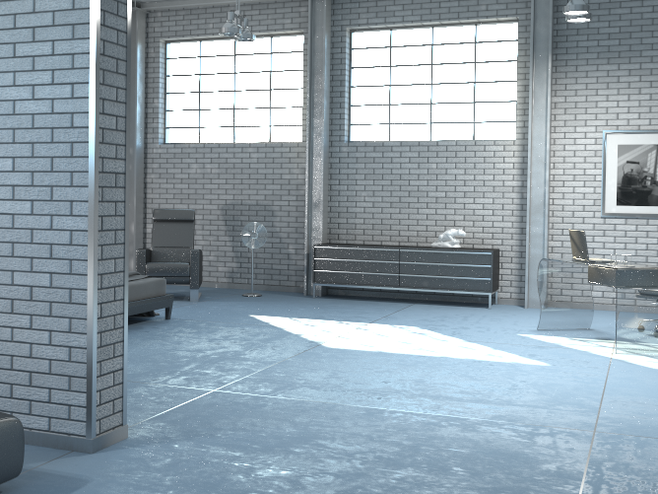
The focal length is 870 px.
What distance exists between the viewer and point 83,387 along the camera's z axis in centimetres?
426

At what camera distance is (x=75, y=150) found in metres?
4.22

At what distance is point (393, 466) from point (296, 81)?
8354mm

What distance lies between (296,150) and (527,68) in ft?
10.3

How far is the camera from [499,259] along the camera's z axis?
1081 cm

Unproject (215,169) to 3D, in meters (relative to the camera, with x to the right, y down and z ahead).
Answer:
(-1.58, -1.08, 12.08)

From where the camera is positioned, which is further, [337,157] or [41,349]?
[337,157]

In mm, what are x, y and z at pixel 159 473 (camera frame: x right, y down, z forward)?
(-773, 1028, 3977)

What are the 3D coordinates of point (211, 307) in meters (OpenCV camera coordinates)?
(-1.35, 0.69, 9.99)

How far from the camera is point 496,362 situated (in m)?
6.94

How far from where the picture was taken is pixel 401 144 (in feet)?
36.6

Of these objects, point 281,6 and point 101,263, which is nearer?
point 101,263

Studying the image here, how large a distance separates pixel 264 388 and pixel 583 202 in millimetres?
5976

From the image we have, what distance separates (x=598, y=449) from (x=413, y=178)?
6.84m

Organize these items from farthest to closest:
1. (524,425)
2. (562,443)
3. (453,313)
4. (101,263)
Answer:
(453,313) > (524,425) > (562,443) > (101,263)

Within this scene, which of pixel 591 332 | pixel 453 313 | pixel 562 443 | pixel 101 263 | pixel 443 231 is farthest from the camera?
pixel 443 231

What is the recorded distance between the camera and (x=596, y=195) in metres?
10.4

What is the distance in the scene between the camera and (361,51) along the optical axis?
11.5 metres

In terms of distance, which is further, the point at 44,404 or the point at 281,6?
the point at 281,6

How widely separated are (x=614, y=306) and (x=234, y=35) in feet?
17.8

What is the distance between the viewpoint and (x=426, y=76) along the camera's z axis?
11212 mm

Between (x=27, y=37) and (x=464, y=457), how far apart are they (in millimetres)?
3009

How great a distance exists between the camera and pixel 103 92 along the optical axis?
13.9 ft
